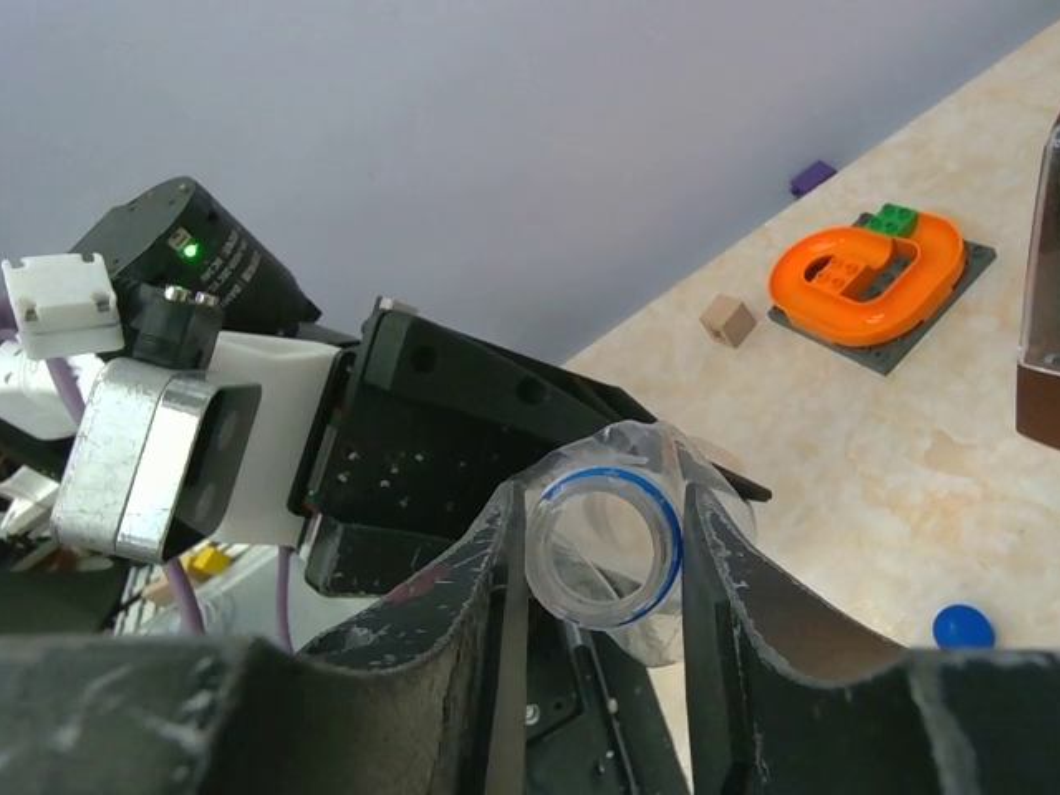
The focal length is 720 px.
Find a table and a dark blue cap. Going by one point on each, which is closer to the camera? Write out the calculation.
Table: pixel (925, 481), depth ≈ 45.9 cm
Dark blue cap: pixel (963, 626), depth ≈ 38.5 cm
Compare the depths: 38.5 < 45.9
Closer: dark blue cap
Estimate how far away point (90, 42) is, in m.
0.511
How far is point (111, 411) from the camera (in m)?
0.152
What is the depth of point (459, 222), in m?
0.676
